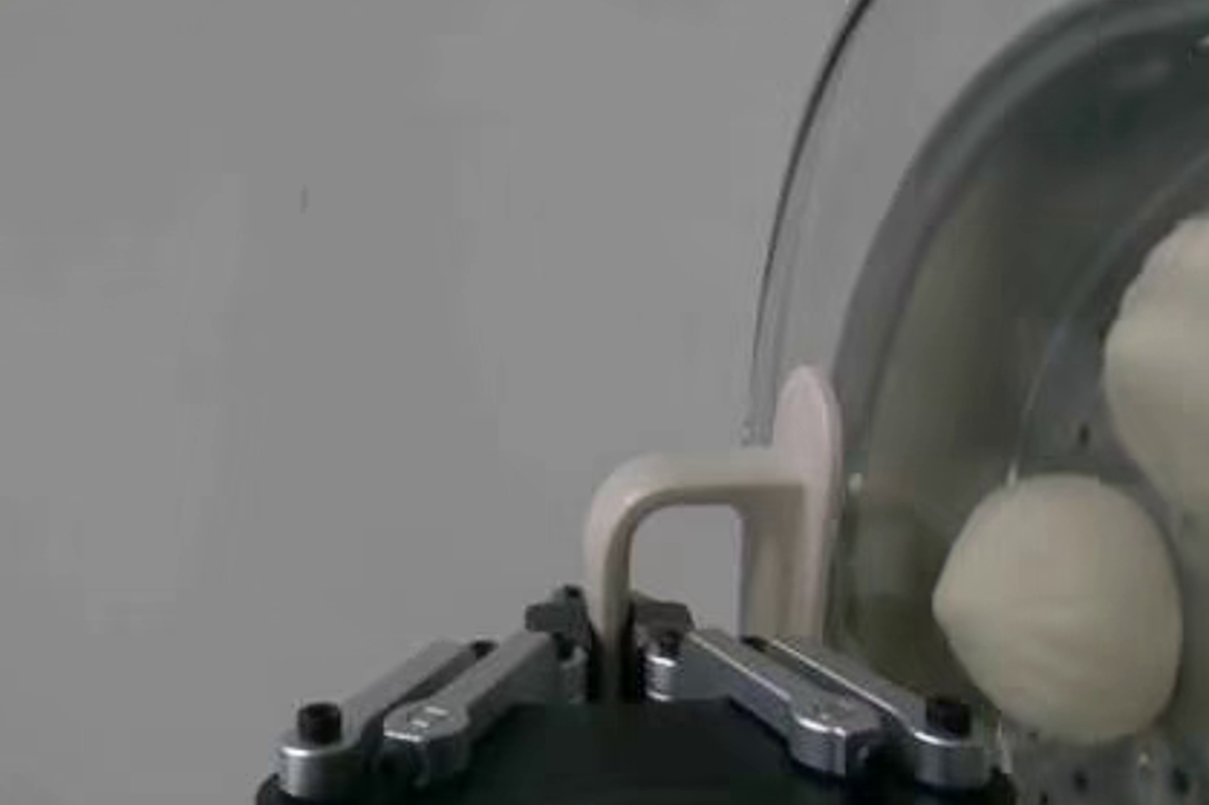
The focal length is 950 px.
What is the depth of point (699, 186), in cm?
52.0
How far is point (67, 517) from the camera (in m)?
0.55
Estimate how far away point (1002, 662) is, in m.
0.27
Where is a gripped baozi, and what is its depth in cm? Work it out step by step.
Position in the image: (1054, 604)
Endpoints: (1020, 722), (1113, 489)
Size in the image = √((1113 - 1020)² + (722 - 489)²) = 251 px
Real size ≈ 7.2 cm
Distance = focal length · real size / size in the image = 950 · 7.2 / 251 = 27.3 cm
